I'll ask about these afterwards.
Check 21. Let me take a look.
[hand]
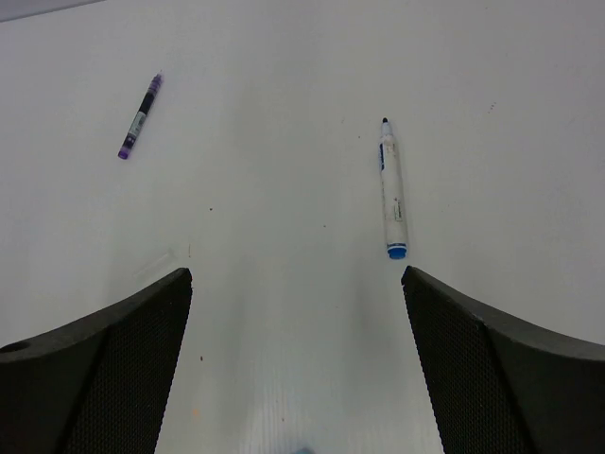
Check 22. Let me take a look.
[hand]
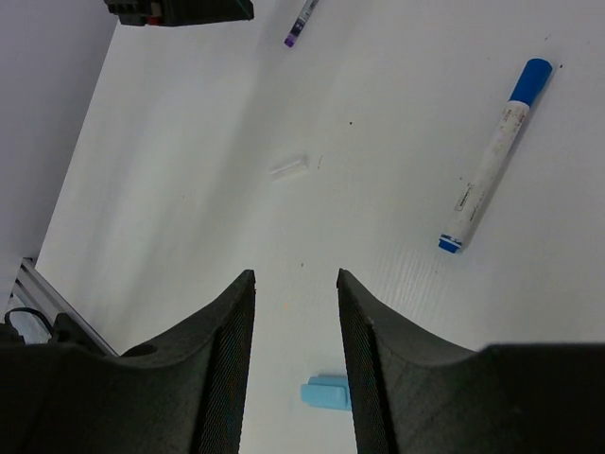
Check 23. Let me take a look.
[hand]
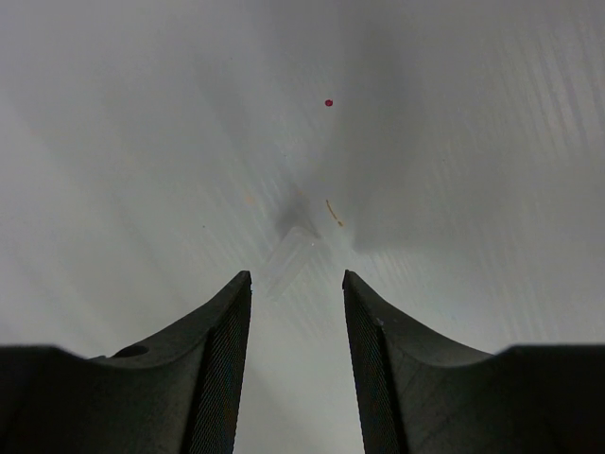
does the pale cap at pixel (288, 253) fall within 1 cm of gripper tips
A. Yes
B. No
B. No
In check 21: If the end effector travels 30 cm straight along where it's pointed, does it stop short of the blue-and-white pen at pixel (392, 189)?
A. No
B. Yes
A. No
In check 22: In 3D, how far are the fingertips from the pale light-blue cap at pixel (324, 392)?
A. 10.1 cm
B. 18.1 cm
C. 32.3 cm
B. 18.1 cm
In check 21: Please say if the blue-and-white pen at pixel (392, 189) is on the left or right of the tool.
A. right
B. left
A. right
